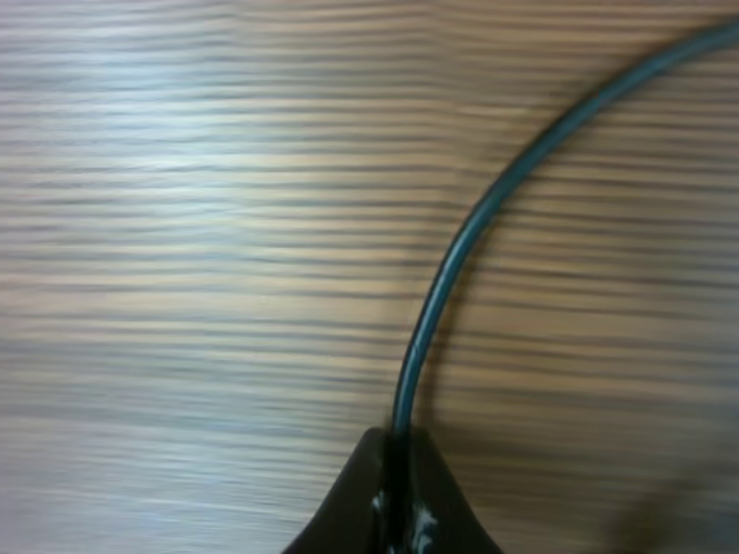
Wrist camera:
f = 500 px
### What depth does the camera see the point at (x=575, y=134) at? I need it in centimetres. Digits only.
8.6

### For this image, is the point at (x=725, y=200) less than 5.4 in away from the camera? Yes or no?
yes

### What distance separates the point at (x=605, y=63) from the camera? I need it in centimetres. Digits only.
8.3

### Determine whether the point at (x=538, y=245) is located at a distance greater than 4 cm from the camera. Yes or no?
yes

